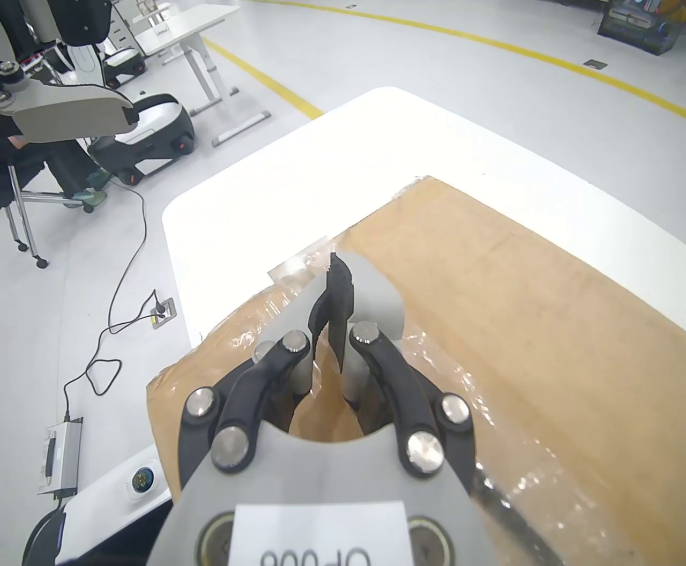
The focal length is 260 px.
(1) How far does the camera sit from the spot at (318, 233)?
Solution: Around 0.40 meters.
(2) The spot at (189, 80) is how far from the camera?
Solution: Around 2.59 meters.
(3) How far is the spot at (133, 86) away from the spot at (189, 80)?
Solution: Around 1.09 meters.
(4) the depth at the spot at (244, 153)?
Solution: Around 1.65 meters.
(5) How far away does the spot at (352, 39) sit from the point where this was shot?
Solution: Around 2.22 meters.
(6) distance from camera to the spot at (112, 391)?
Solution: Around 1.02 meters.
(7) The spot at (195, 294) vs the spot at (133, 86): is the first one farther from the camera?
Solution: No.
